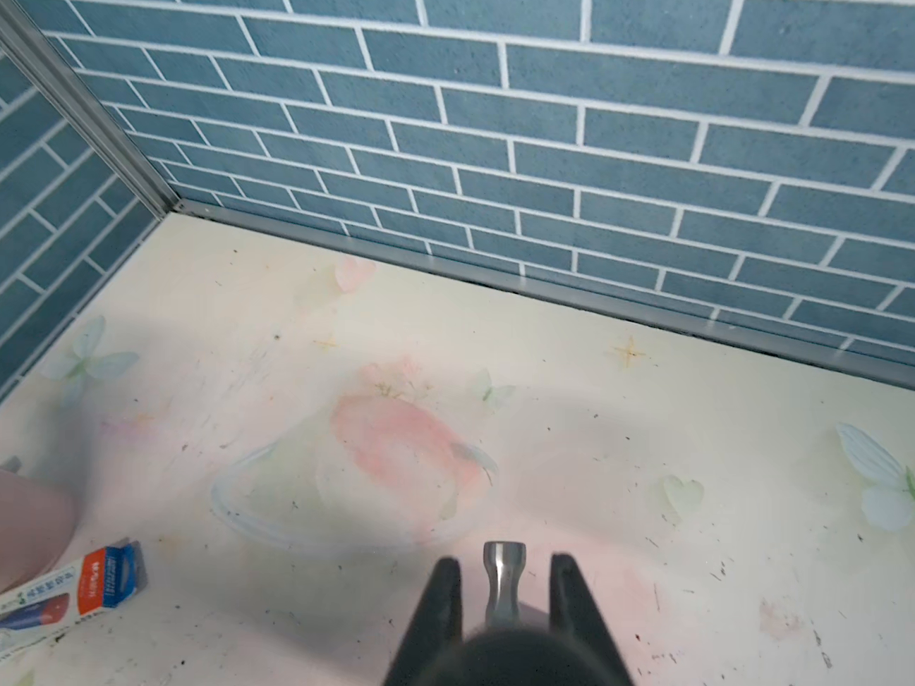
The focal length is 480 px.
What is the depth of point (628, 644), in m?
0.363
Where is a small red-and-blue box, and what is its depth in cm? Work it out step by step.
Location: (30, 598)
Edges: (17, 589), (40, 641)
Size in pixels = √((40 − 17)² + (641 − 589)²) = 57 px
Physical size ≈ 5.0 cm
Distance = focal length × physical size ÷ size in pixels = 480 × 5.0 ÷ 57 = 42.1 cm
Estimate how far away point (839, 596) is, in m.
0.366
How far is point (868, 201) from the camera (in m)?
0.356
